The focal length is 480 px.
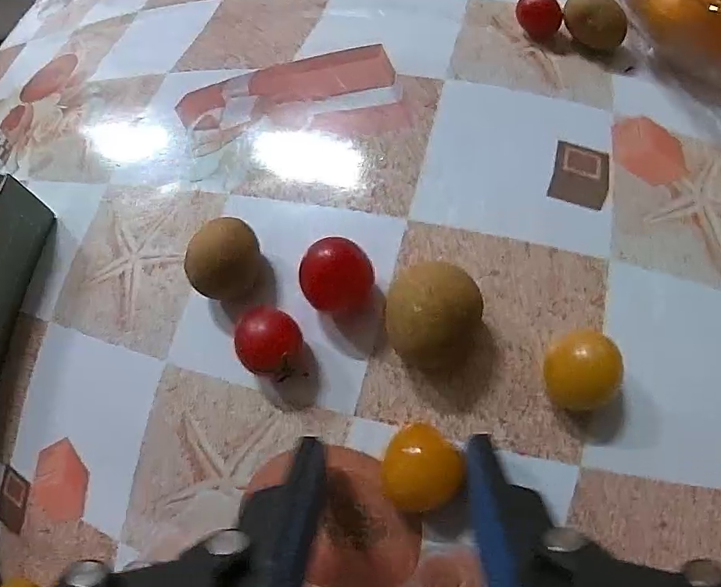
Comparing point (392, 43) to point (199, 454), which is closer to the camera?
point (199, 454)

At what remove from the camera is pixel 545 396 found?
0.409ft

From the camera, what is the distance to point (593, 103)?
0.157 metres

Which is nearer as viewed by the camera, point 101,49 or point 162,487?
point 162,487

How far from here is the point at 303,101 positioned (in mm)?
179

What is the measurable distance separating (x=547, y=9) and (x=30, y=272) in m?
0.243

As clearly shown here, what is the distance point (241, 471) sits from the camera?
0.434 ft

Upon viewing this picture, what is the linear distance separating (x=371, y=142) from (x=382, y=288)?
5.6 cm

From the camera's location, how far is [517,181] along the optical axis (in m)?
0.150

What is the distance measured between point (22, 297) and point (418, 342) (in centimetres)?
17.3

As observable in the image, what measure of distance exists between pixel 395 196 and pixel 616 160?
0.079 metres

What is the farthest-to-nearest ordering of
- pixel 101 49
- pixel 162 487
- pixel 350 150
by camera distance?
pixel 101 49
pixel 350 150
pixel 162 487

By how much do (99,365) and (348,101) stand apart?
134 millimetres

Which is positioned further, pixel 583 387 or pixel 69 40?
pixel 69 40

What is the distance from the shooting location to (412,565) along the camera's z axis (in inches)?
4.51

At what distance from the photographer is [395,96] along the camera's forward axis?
172 millimetres

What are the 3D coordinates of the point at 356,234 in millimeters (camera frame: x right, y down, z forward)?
(-1, -19, 153)

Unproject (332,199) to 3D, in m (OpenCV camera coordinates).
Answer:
(-0.009, -0.032, 0.159)

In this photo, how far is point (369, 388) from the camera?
0.135m

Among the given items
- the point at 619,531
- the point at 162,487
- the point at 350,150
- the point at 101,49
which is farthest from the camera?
the point at 101,49

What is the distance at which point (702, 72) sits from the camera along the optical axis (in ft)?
0.480

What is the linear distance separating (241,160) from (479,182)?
88mm

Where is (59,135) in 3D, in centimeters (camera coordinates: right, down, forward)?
(-16.0, -8.6, 20.9)
